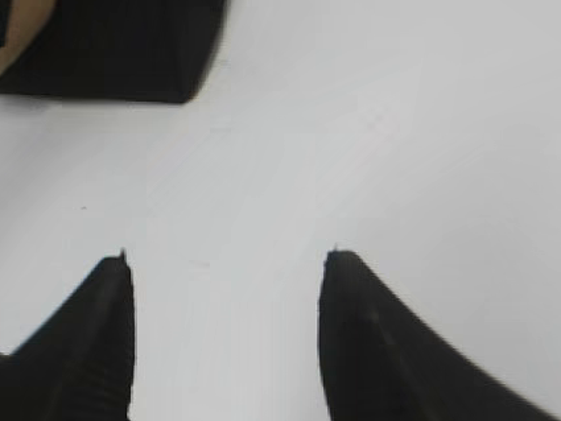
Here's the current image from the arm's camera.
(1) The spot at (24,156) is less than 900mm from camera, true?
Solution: yep
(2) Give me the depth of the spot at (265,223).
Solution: 401mm
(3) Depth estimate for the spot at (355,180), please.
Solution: 412mm
